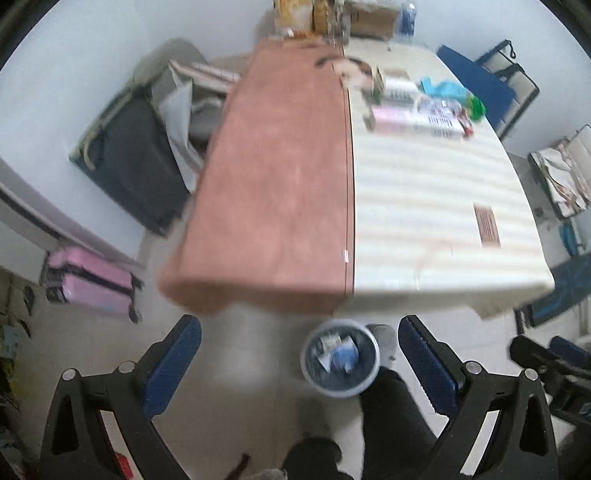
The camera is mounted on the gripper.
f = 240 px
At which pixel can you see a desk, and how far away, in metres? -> (433, 200), 0.338 meters
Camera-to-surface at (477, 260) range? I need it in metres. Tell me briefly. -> 0.292 meters or so.
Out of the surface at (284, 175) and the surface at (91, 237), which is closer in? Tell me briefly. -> The surface at (284, 175) is nearer.
